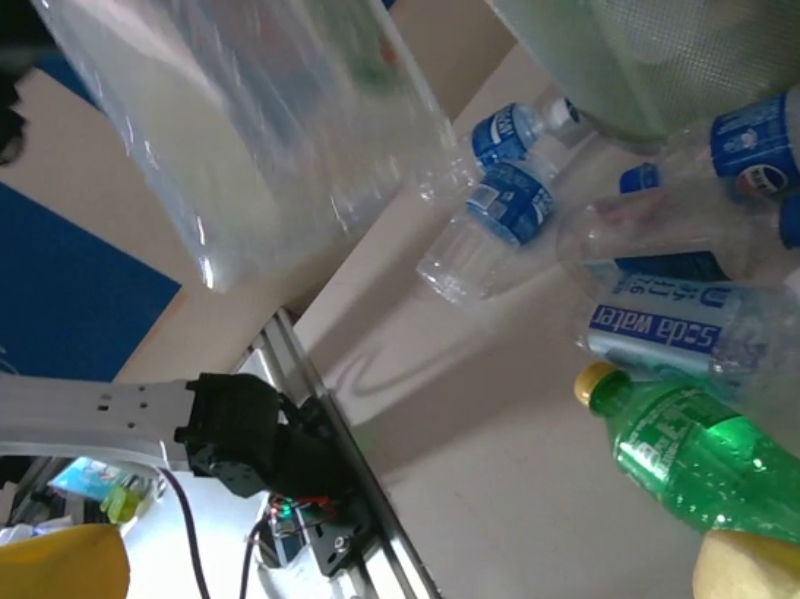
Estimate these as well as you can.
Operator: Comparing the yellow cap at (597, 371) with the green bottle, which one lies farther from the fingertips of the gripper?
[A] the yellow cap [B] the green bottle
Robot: A
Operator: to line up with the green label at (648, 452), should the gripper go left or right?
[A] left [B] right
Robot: B
